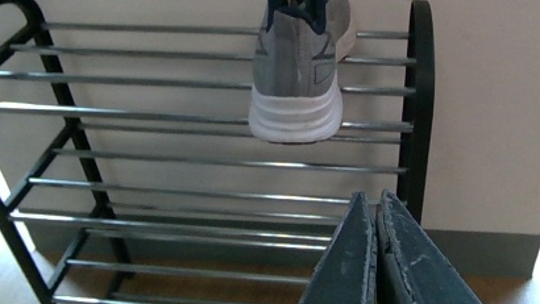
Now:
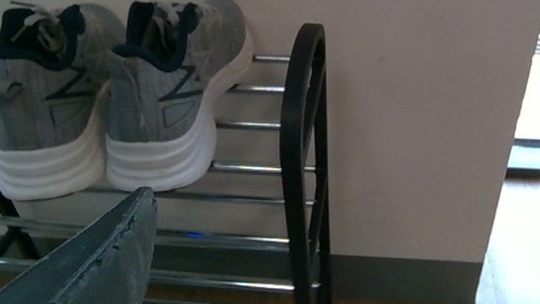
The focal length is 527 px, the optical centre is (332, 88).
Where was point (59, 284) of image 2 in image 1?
on the gripper
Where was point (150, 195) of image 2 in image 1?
on the gripper
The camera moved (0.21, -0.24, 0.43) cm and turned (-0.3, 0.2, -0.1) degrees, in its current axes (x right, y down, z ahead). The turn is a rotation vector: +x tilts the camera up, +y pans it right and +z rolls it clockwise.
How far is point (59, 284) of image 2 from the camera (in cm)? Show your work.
Same point in image 1: it moves with the camera, so can't triangulate
Depth ≈ 7.1 cm
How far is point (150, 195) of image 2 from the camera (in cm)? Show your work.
Same point in image 1: it moves with the camera, so can't triangulate
Depth ≈ 9.6 cm
